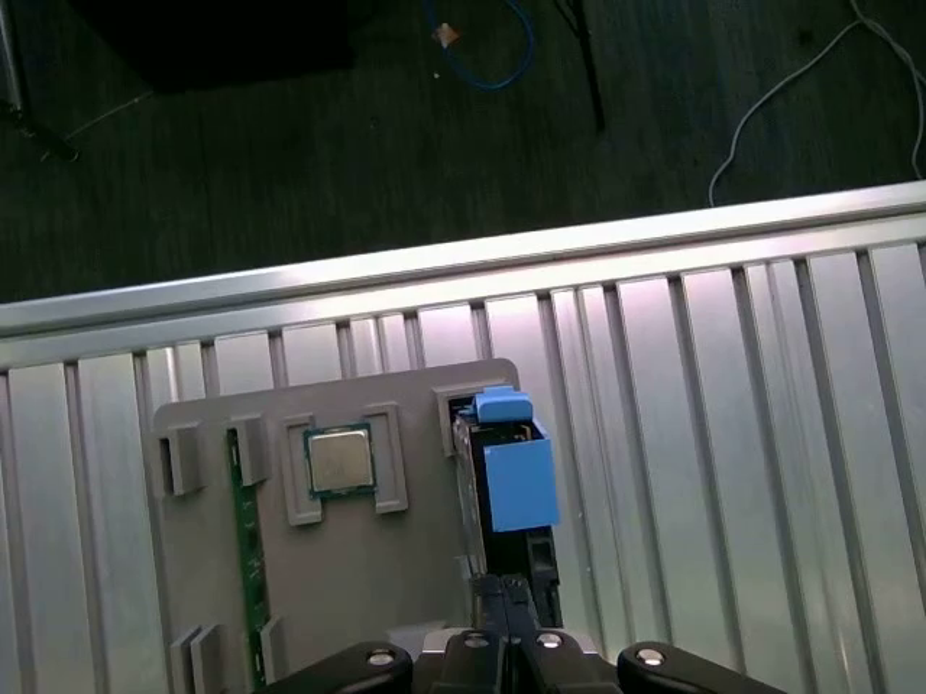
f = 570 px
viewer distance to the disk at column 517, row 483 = 17.3 centimetres
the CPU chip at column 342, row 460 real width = 3.3 centimetres
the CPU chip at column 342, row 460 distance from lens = 30.7 centimetres
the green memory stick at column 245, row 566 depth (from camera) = 29.2 centimetres
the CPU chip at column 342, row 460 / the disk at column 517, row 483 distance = 15.8 centimetres
